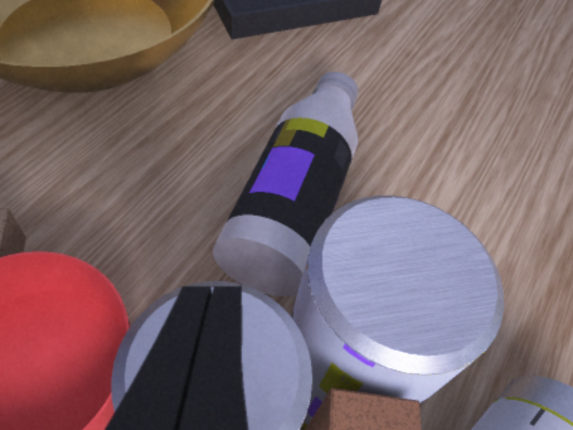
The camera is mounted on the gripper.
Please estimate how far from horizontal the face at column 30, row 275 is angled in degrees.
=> 83 deg
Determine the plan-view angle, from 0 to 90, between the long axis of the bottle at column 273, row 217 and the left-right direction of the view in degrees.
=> 70 deg
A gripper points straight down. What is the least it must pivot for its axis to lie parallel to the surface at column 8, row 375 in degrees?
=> 90 deg
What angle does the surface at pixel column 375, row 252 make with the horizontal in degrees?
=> 0 deg
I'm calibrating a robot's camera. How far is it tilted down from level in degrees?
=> 55 deg
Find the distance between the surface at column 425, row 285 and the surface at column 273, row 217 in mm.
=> 107mm
